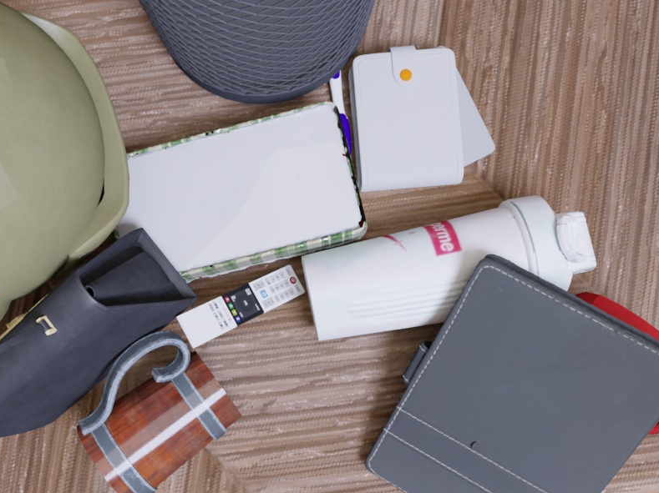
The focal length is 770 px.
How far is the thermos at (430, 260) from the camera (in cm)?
61.5
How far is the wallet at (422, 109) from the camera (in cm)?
65.1
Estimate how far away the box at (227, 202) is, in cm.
63.5
